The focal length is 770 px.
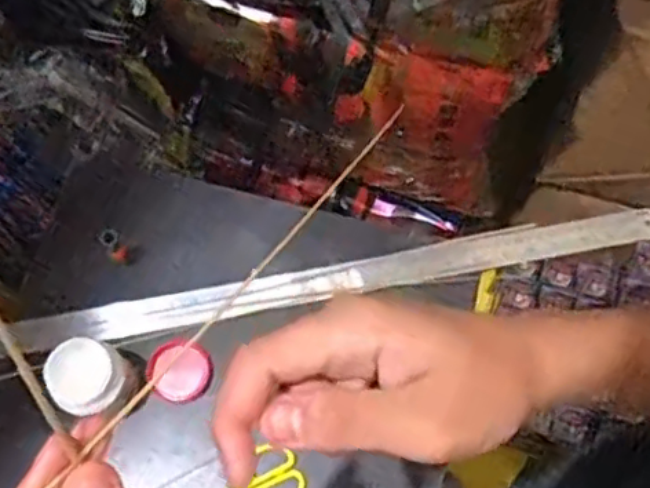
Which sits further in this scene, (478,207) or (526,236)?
(478,207)

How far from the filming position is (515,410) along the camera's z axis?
306 mm

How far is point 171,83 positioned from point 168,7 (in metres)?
0.299

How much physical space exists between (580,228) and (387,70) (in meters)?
0.246

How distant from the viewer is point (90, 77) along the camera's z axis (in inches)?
33.21

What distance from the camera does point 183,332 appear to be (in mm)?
680

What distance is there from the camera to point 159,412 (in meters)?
0.656

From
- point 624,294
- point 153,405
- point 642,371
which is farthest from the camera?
point 624,294

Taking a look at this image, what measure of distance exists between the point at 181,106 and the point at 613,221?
663mm

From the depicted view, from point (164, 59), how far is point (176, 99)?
0.267 feet

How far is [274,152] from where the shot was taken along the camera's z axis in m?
1.111

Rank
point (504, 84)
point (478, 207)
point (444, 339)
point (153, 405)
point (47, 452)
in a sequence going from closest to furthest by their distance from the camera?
point (47, 452), point (444, 339), point (153, 405), point (504, 84), point (478, 207)

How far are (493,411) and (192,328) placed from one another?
0.427 meters

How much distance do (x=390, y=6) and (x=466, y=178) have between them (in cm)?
40.8

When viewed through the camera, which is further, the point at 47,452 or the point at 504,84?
the point at 504,84

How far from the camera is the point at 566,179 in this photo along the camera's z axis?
110.6 centimetres

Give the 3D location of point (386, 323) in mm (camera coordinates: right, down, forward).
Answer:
(24, 30, 298)

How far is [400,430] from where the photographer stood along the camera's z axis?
292mm

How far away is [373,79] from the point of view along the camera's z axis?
0.803 m

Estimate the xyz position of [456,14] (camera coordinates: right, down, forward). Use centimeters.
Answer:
(11.3, -19.6, 65.8)

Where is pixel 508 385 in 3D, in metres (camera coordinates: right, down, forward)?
(0.073, 0.056, 0.306)

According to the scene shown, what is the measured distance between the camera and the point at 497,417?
30.1 cm
